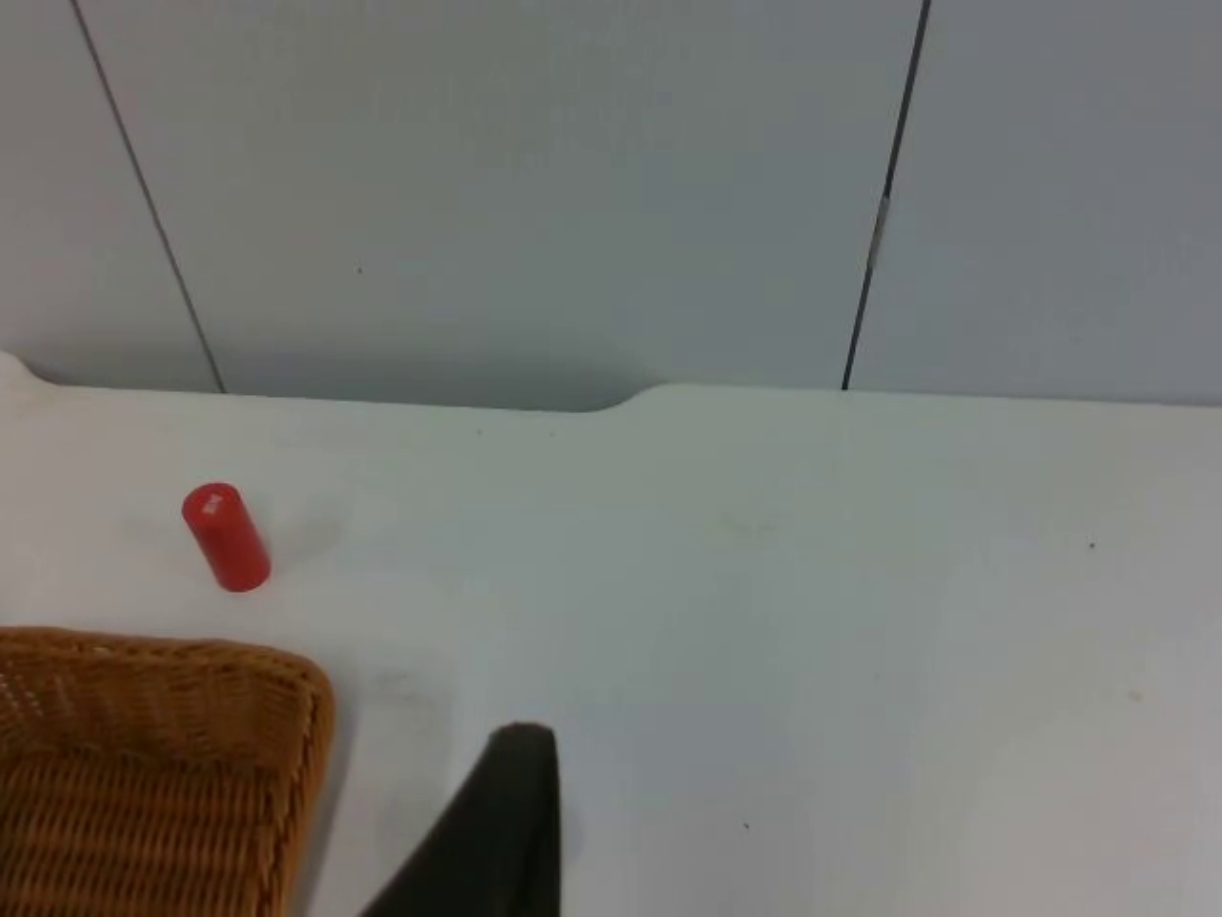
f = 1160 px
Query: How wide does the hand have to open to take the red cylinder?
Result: That'd be about 27 mm.
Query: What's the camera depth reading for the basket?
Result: It's roughly 549 mm from the lens.
